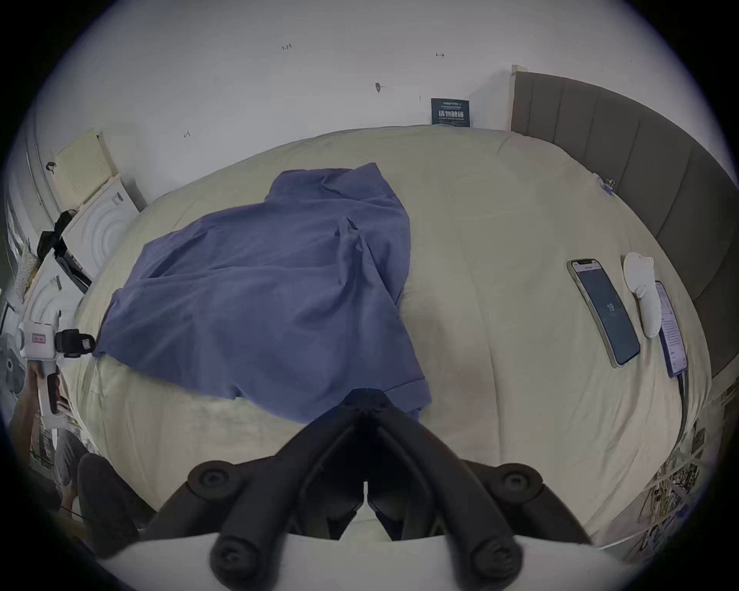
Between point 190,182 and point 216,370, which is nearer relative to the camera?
point 216,370

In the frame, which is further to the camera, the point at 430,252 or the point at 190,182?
the point at 190,182

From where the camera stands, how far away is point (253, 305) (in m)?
0.196

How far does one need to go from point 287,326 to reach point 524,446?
0.718ft

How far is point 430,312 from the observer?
18.9cm

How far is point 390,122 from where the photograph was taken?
0.756 metres

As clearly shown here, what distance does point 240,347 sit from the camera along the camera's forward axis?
0.566 feet

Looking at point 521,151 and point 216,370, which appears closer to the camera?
point 216,370

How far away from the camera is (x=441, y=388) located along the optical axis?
0.150 meters

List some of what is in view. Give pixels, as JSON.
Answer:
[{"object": "grey padded headboard", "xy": [639, 160]}]

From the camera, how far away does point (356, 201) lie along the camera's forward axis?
27.8cm

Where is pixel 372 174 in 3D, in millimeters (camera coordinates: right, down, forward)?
(4, -185, 301)

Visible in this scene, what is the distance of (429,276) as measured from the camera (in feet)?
0.696

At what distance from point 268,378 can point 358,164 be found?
433 millimetres

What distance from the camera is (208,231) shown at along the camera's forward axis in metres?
0.300

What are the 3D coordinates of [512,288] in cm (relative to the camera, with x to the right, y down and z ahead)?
(14.5, -0.7, 19.2)

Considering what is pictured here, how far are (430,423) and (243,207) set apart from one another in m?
0.383

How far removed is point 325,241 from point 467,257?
0.157 metres
